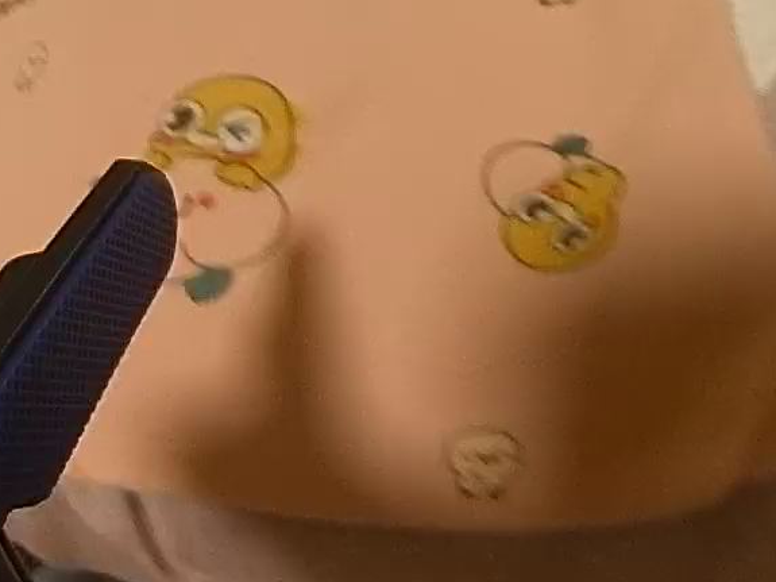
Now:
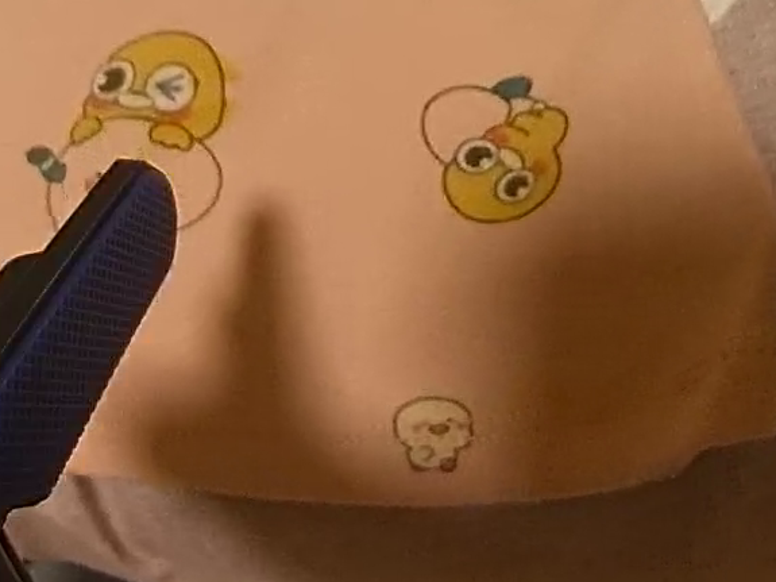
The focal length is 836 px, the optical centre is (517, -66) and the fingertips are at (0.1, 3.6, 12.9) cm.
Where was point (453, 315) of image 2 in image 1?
[505, 353]
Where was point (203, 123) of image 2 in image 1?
[271, 165]
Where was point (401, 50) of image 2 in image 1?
[466, 106]
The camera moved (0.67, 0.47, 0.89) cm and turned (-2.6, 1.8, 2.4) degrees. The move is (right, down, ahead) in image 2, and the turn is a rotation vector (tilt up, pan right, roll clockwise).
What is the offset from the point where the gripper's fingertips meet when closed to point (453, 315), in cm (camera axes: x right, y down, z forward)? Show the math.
Same point in image 1: (505, 353)
Lens distortion: too large to triangulate
Estimated depth ≈ 11.4 cm
Right of the camera ≈ -1.0 cm
Down from the camera ≈ 5.6 cm
Offset = (right, down, depth) - fingertips = (-1.0, 5.6, 11.4) - (0.1, 3.6, 12.9) = (-1.1, 2.0, -1.5) cm
Between the fingers? maybe
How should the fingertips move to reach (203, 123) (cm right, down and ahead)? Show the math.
Same point in image 1: (271, 165)
Lens distortion: too large to triangulate
Estimated depth ≈ 13.7 cm
Right of the camera ≈ -5.5 cm
Down from the camera ≈ 3.3 cm
Offset = (right, down, depth) - fingertips = (-5.5, 3.3, 13.7) - (0.1, 3.6, 12.9) = (-5.6, -0.3, 0.8) cm
Between the fingers? no
